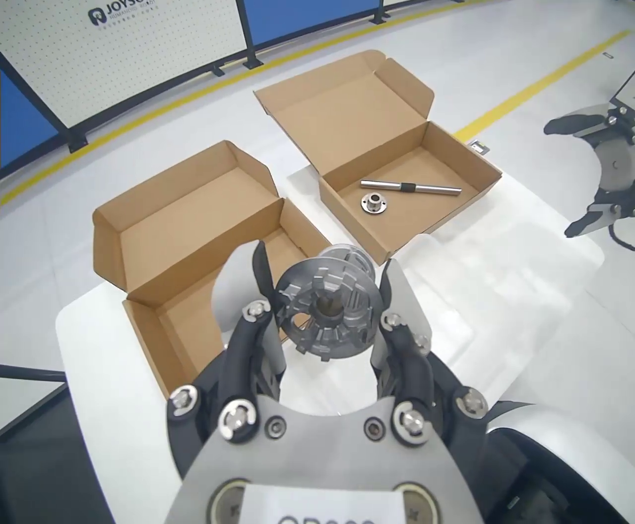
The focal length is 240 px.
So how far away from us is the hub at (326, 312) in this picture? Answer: approx. 12.1 centimetres
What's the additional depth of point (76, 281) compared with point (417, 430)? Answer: approx. 108.4 centimetres
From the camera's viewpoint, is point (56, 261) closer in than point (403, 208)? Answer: no
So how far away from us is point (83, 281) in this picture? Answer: approx. 113.7 centimetres
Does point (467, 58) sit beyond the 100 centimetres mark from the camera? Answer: yes
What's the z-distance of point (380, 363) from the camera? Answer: approx. 9.2 centimetres
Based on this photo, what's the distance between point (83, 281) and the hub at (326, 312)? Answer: approx. 154.4 centimetres
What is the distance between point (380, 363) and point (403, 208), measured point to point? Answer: approx. 48.2 centimetres
